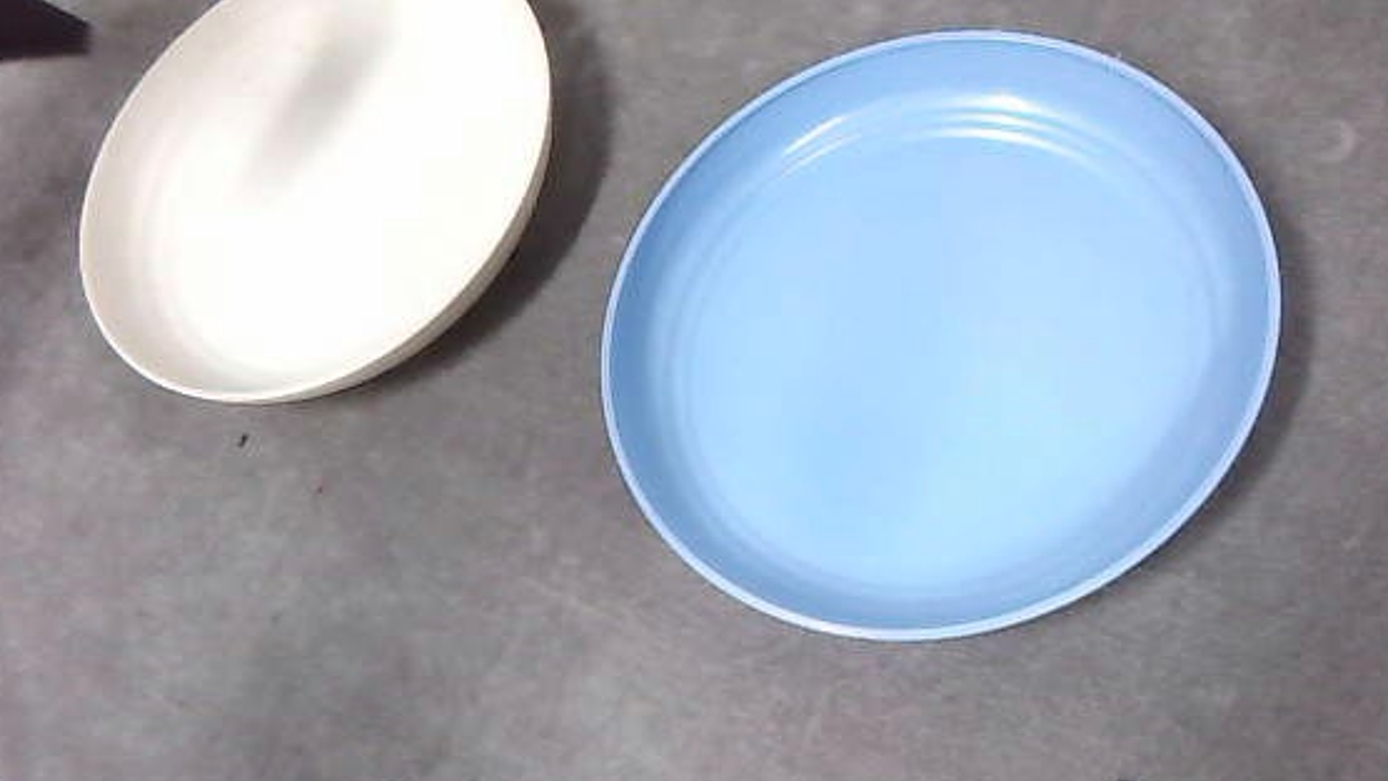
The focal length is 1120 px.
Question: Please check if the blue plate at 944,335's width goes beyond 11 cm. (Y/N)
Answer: Y

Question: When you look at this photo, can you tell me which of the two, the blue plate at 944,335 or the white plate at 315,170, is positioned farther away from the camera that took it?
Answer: the white plate

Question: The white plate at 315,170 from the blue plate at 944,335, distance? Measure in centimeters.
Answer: 26 cm

